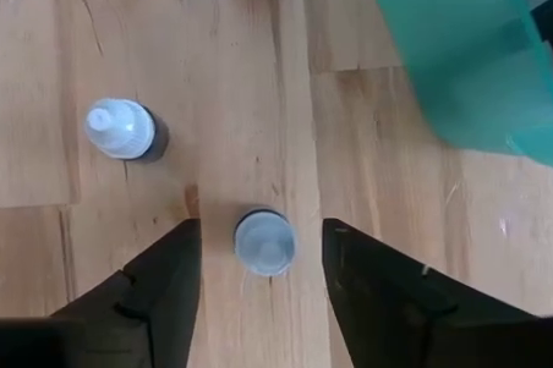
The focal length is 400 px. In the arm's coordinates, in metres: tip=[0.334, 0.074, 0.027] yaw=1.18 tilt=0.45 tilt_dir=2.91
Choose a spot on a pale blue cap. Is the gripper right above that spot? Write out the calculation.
Pale blue cap: pixel (264, 243)
Going straight down, the gripper lands at: (267, 234)
Error right in the image ≈ -0.001 m
Error up in the image ≈ -0.001 m
Image right, in the arm's axes = (cos(yaw), sin(yaw)) = (cos(1.18), sin(1.18)) = (0.381, 0.925)
Image up, in the arm's axes = (-sin(yaw), cos(yaw)) = (-0.925, 0.381)
Move = error right * image right + error up * image up = -0.001 * (0.381, 0.925) + (-0.001) * (-0.925, 0.381) = (0.001, -0.001) m
Target = tip + move = (0.334, 0.074) + (0.001, -0.001) = (0.335, 0.073) m
Length of the move = sqrt(0.001^2 + (-0.001)^2) = 0.001 m
Lined up (within 0.02 m)? 0.001 < 0.02, so yes
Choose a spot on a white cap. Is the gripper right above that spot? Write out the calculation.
White cap: pixel (124, 131)
Going straight down, the gripper lands at: (267, 234)
Error right in the image ≈ -0.039 m
Error up in the image ≈ 0.028 m
Image right, in the arm's axes = (cos(yaw), sin(yaw)) = (cos(1.18), sin(1.18)) = (0.381, 0.925)
Image up, in the arm's axes = (-sin(yaw), cos(yaw)) = (-0.925, 0.381)
Move = error right * image right + error up * image up = -0.039 * (0.381, 0.925) + 0.028 * (-0.925, 0.381) = (-0.041, -0.025) m
Target = tip + move = (0.334, 0.074) + (-0.041, -0.025) = (0.293, 0.049) m
Length of the move = sqrt((-0.041)^2 + (-0.025)^2) = 0.048 m
Lined up (within 0.02 m)? 0.048 >= 0.02, so no
